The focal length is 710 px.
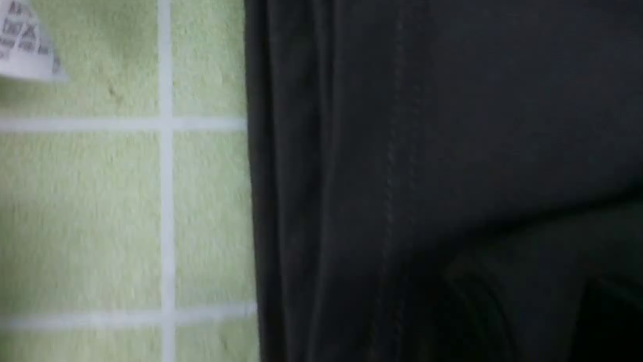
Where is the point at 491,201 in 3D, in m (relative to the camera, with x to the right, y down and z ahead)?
(0.037, 0.004, 0.159)

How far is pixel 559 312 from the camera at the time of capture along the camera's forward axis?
0.158 metres

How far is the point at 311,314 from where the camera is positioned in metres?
0.146

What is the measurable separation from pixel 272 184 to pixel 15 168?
0.051 m

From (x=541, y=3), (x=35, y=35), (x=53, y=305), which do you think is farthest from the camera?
(x=541, y=3)

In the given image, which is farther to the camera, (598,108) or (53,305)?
(598,108)

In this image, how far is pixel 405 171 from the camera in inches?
5.89

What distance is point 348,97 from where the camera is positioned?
0.143 m

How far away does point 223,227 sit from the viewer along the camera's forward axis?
0.481ft

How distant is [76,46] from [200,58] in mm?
25

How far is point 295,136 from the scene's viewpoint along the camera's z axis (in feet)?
0.479

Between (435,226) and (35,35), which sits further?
(435,226)

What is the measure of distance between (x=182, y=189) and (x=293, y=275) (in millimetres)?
29

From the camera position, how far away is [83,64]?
13.7cm

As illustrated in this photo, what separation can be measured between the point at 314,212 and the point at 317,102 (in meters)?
0.023

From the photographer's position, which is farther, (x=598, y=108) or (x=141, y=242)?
(x=598, y=108)

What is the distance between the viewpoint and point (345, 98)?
0.143 meters

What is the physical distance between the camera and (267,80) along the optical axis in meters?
0.147

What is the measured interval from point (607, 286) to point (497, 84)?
0.189ft

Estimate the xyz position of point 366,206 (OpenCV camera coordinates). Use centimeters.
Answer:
(0.9, 0.5, 14.6)

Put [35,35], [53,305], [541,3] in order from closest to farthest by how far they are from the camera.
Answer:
[35,35], [53,305], [541,3]

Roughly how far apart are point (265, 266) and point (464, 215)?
0.145ft

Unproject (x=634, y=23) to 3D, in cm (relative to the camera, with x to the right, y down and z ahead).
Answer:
(7.0, -3.6, 16.7)
